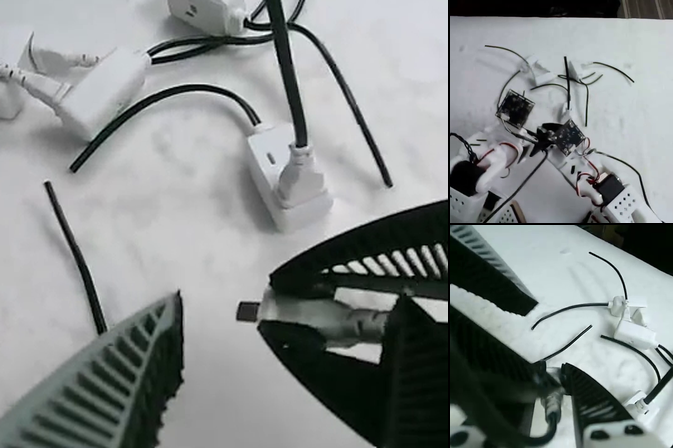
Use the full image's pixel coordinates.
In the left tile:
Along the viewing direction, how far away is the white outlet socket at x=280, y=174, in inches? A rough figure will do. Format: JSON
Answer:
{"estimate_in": 10}
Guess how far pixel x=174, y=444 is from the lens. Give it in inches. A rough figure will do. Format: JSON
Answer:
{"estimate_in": 10}
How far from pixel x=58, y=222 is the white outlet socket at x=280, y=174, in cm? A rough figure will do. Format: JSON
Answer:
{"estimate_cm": 12}
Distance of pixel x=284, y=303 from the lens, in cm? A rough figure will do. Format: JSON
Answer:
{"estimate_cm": 15}
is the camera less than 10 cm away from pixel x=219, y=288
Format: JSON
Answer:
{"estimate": false}
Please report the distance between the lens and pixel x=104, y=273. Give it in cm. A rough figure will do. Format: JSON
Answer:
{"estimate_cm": 28}
